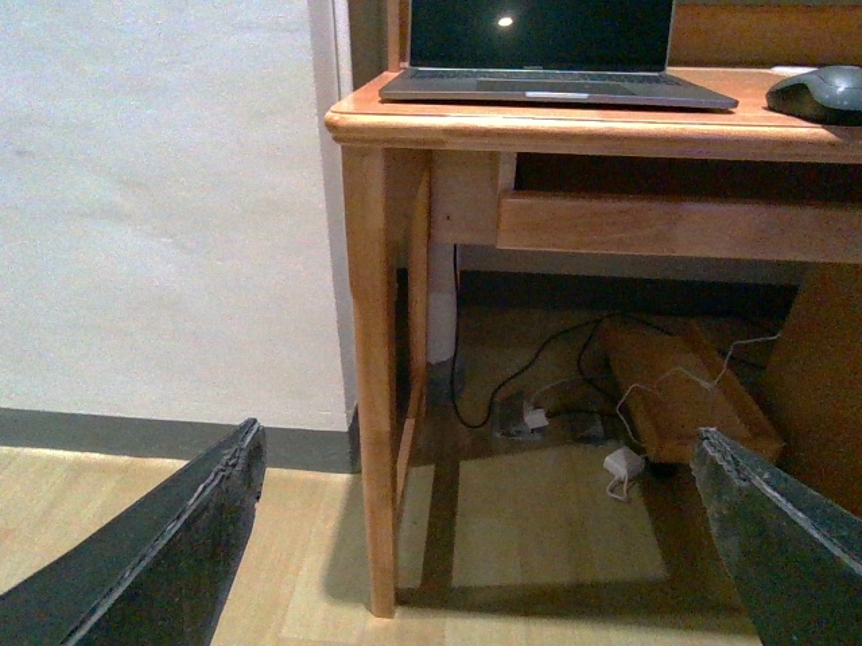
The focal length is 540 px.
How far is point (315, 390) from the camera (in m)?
0.952
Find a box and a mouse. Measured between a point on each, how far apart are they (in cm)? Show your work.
Box: at (672, 397), depth ≈ 112.2 cm
Mouse: at (819, 92), depth ≈ 39.9 cm
Gap across the image ≈ 38.6 cm
Depth gap = 112.2 − 39.9 = 72.3 cm
Straight-line distance = √(gap across the image² + depth gap²) = √(38.6² + 72.3²) = 82.0 cm
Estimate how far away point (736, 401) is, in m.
1.113
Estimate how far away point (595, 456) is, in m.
1.115
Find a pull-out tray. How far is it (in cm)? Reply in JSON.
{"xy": [672, 224], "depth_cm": 43.6}
